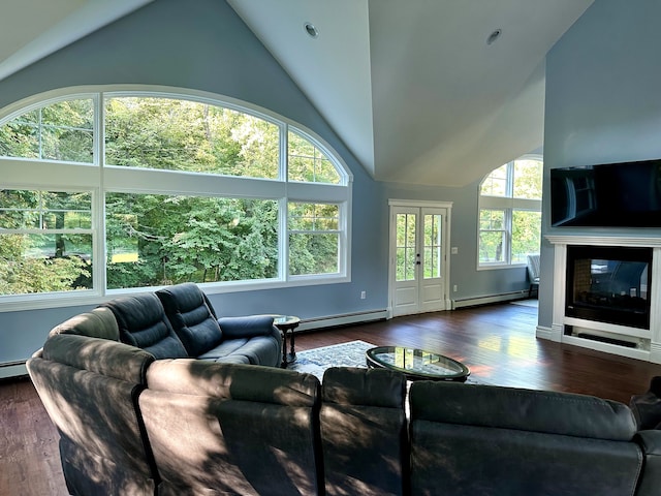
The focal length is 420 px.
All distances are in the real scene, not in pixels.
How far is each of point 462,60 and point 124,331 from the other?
15.2 ft

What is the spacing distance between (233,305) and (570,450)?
459 centimetres

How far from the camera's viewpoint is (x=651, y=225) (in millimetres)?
4812

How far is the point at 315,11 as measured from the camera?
439 centimetres

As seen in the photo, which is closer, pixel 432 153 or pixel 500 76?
pixel 500 76

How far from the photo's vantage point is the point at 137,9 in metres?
4.52

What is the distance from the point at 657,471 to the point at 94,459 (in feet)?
7.66

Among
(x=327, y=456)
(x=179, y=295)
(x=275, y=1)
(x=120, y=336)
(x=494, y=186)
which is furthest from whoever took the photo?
(x=494, y=186)

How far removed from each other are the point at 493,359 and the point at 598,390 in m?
1.10

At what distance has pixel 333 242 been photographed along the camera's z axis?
21.3 feet

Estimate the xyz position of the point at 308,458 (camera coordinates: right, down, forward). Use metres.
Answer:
(-0.08, 0.80, 1.58)

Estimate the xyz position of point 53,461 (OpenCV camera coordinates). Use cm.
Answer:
(-178, 137, 268)

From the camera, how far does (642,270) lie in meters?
5.05

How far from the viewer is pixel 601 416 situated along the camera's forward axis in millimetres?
1353

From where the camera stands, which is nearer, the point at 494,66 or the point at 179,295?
the point at 179,295

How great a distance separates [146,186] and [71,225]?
855mm

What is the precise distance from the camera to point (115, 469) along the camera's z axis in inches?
78.2

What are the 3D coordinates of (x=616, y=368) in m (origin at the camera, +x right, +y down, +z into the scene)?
(3.20, 1.35, 4.66)

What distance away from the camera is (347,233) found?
6504mm

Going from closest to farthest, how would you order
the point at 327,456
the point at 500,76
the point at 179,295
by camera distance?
the point at 327,456, the point at 179,295, the point at 500,76

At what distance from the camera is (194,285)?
13.0 feet

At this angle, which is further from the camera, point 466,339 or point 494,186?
point 494,186

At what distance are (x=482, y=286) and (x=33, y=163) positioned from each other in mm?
7635
